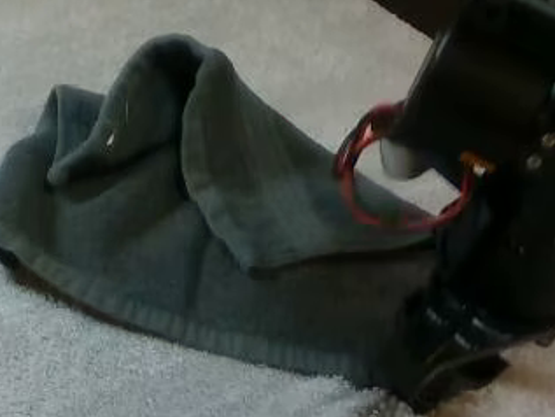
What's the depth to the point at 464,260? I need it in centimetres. 47.9 centimetres.
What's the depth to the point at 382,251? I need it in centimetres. 61.8 centimetres.
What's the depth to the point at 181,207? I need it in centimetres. 61.9 centimetres.
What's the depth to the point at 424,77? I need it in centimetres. 42.8 centimetres.
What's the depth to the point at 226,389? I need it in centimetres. 53.0 centimetres.
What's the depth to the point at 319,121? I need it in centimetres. 71.8 centimetres.
